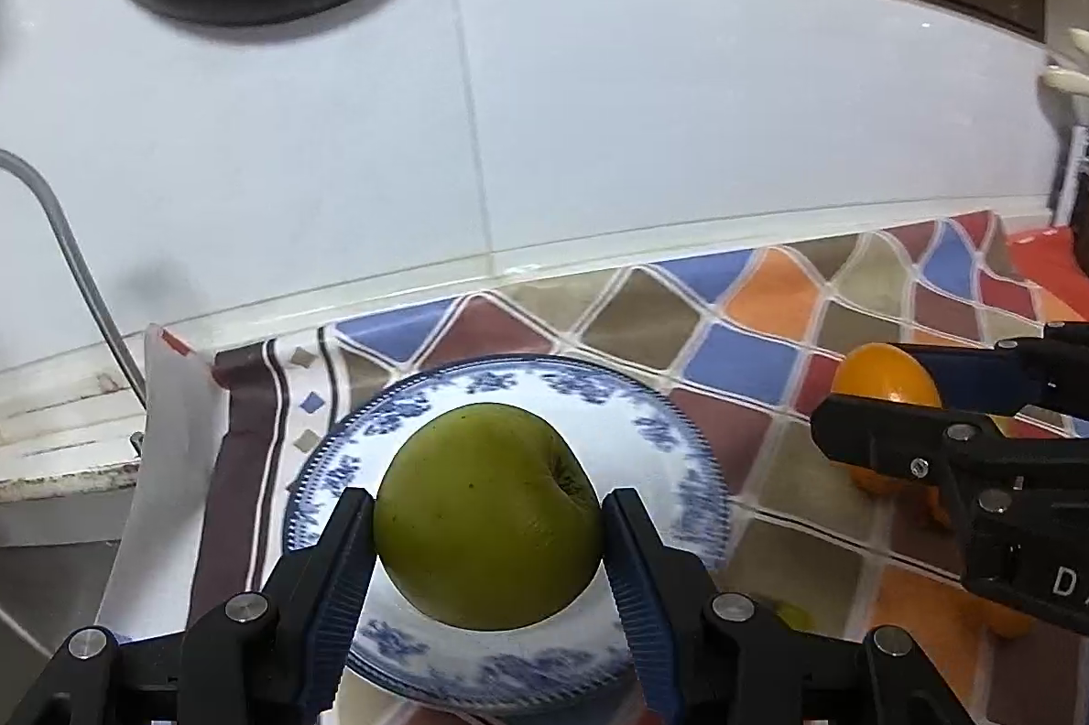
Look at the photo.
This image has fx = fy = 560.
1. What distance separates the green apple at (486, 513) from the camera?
Its depth is about 3.7in.
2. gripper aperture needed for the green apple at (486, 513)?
Best guess: 1.7in.
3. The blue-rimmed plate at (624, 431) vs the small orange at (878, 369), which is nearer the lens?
That would be the small orange.
